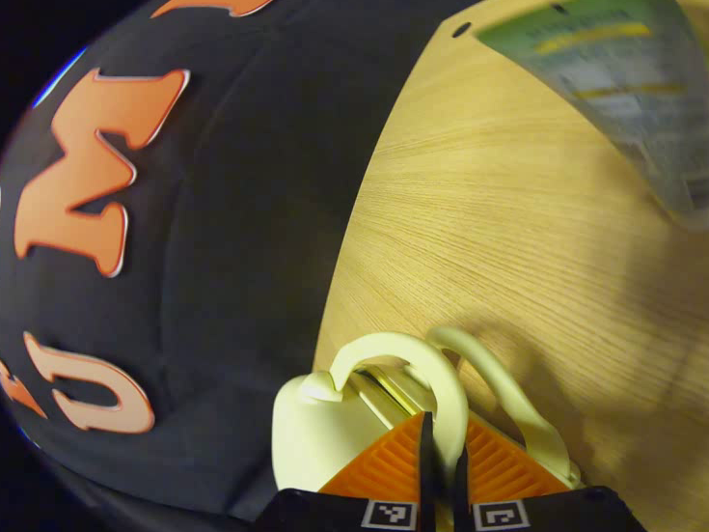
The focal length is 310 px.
Check which of the spot at pixel (251, 139) and the cream suitcase located at (315, 420) is farther from the camera.
[A] the cream suitcase located at (315, 420) [B] the spot at pixel (251, 139)
[B] the spot at pixel (251, 139)
Find the distance between the spot at pixel (336, 403) and the camera.
[A] 11.6 cm [B] 19.1 cm
[B] 19.1 cm
Could you tell me how far apart the spot at pixel (376, 461) and the cream suitcase located at (315, 420) really are?
[A] 4.6 cm [B] 41.7 cm [C] 20.0 cm [D] 9.6 cm
[D] 9.6 cm
How much distance separates the camera from the spot at pixel (376, 461)?
[A] 9.4 cm [B] 2.4 cm [C] 4.7 cm
[A] 9.4 cm
the depth at the spot at pixel (321, 352)?
[A] 96.1 cm [B] 154.9 cm [C] 59.6 cm [D] 37.0 cm
[C] 59.6 cm
How much distance separates the camera from the spot at pixel (419, 468)?
[A] 13.5 cm [B] 8.6 cm
[B] 8.6 cm
